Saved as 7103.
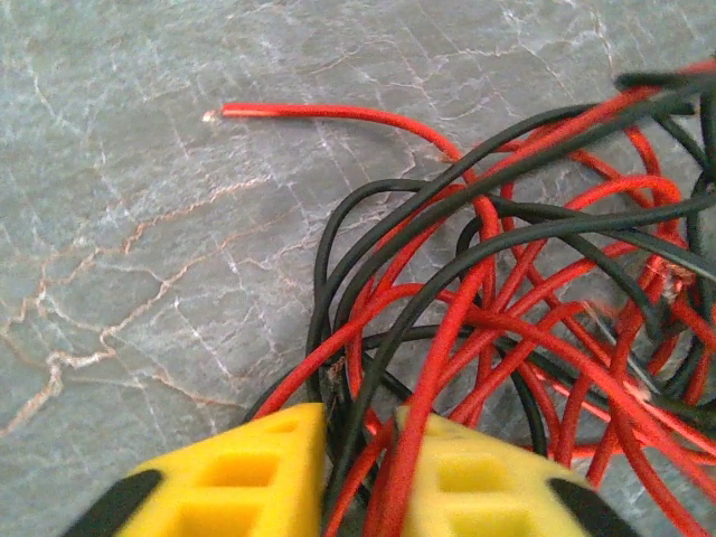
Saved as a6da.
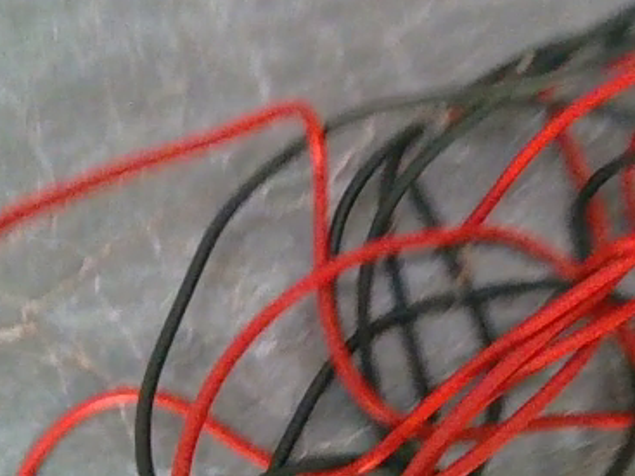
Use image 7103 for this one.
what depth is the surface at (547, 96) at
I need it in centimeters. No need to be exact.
14
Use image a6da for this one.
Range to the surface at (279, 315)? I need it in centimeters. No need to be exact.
16
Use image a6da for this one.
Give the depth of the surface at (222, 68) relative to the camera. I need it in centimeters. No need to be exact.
18
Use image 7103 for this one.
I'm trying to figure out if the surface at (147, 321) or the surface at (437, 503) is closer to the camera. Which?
surface at (437, 503)
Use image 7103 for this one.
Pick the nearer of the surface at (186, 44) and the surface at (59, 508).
surface at (59, 508)
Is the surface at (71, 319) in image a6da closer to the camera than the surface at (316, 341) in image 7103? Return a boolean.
False
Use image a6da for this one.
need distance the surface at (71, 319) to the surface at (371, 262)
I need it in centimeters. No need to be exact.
7
